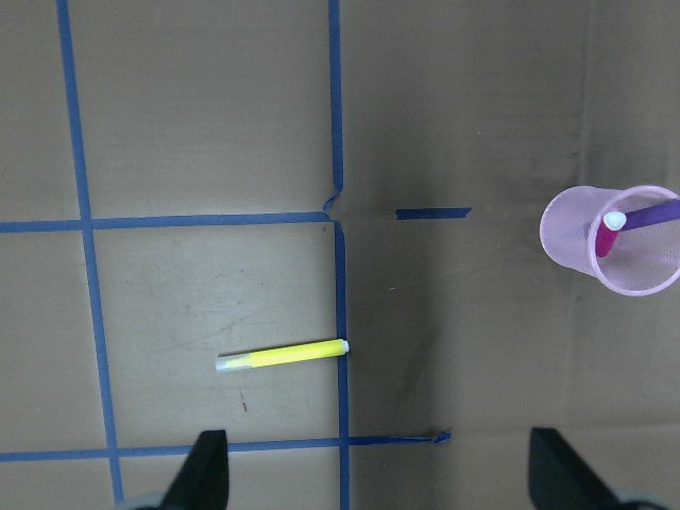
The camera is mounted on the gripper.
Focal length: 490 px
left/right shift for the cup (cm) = right by 19
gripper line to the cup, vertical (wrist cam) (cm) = up by 3
